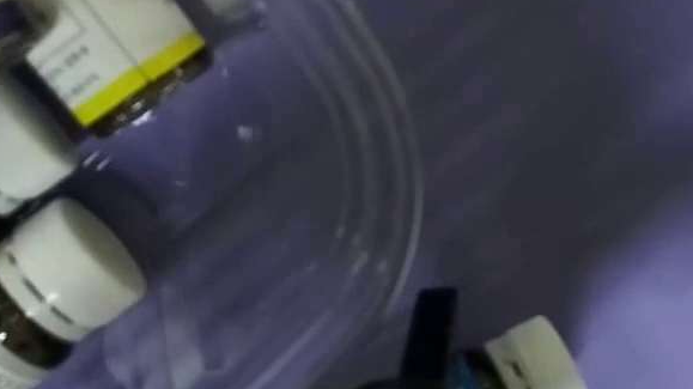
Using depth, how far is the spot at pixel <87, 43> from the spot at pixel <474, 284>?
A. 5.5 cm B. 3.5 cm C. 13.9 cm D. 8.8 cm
D
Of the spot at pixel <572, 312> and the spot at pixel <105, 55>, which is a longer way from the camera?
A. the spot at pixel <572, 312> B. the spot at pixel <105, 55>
A
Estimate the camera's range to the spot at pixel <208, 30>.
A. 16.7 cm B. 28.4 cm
A
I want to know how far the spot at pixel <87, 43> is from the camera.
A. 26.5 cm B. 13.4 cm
B
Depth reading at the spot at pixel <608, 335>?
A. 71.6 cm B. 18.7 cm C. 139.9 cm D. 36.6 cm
B
